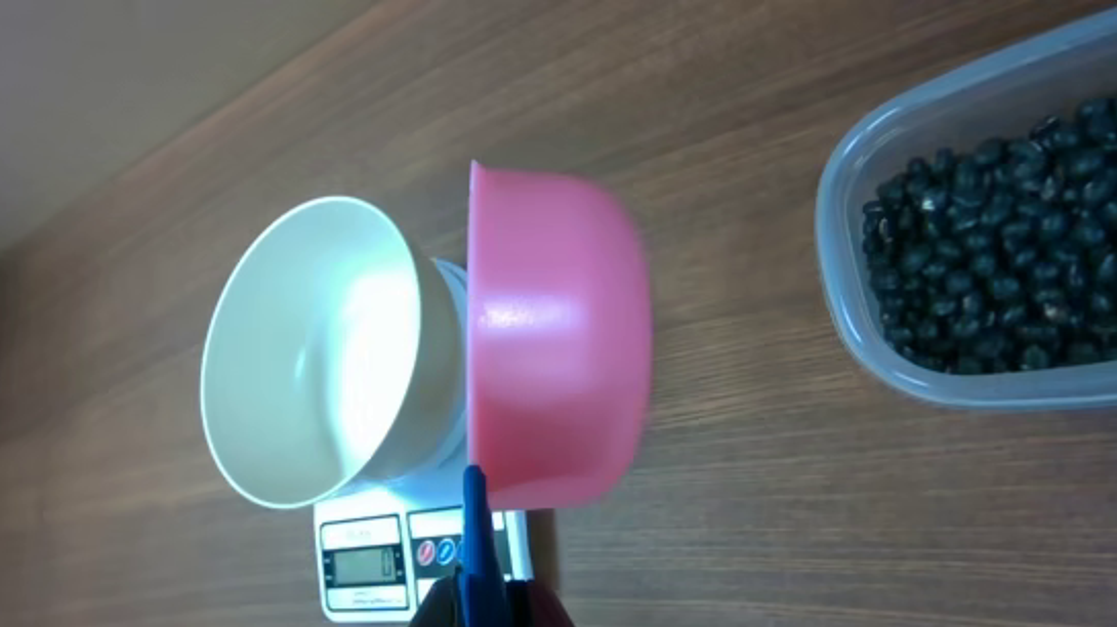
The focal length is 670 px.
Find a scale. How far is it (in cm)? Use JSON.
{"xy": [386, 525], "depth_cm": 39.7}
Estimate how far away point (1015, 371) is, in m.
0.226
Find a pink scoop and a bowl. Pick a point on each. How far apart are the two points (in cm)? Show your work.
Pink scoop: pixel (558, 341), depth: about 11.0 cm
Bowl: pixel (986, 101), depth: about 23.1 cm
Difference across the image: about 18.5 cm
Depth difference = 23.1 - 11.0 = 12.1 cm
Distance = sqrt(difference across the image^2 + depth difference^2) = sqrt(18.5^2 + 12.1^2) = 22.1 cm
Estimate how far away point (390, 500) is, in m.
0.398
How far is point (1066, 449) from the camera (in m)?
0.250
